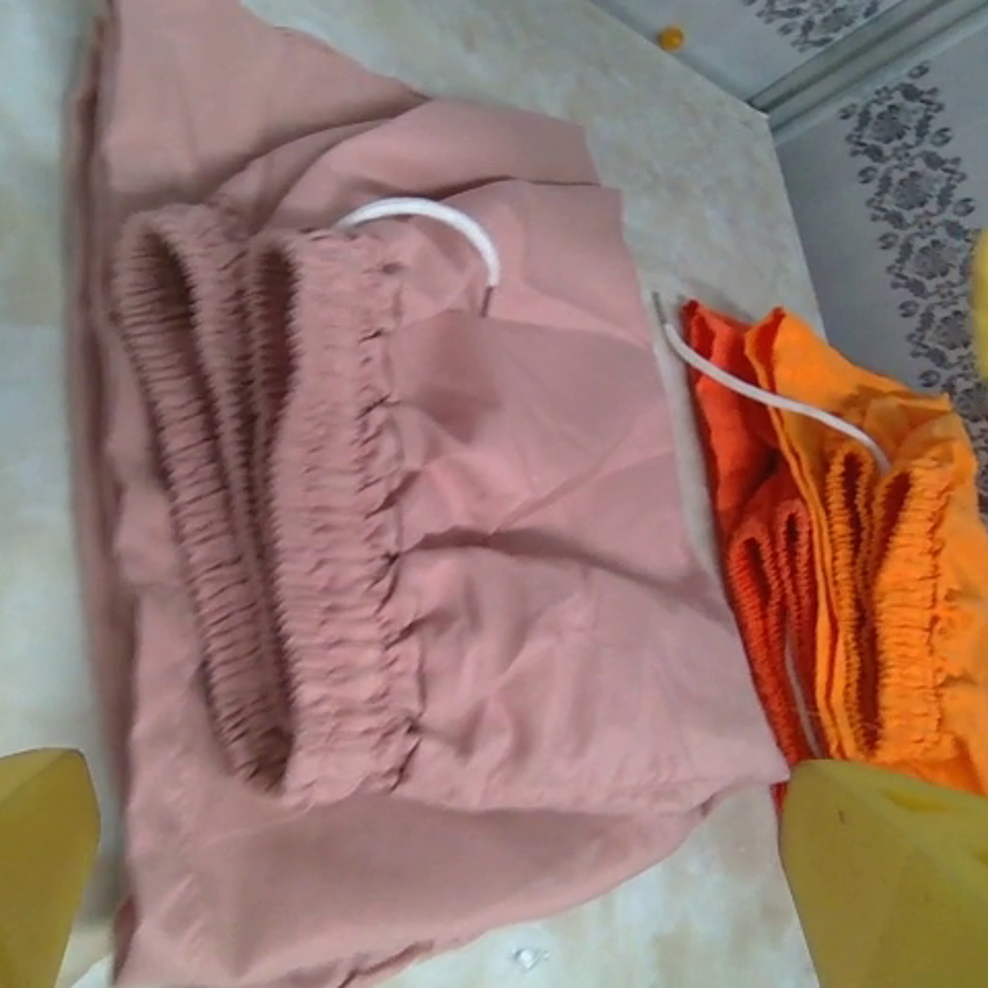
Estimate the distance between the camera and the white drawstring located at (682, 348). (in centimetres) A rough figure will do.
About 45 cm

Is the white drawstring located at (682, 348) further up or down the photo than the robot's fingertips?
Up

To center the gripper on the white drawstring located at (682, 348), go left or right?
Right

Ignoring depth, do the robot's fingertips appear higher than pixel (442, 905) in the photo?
Yes

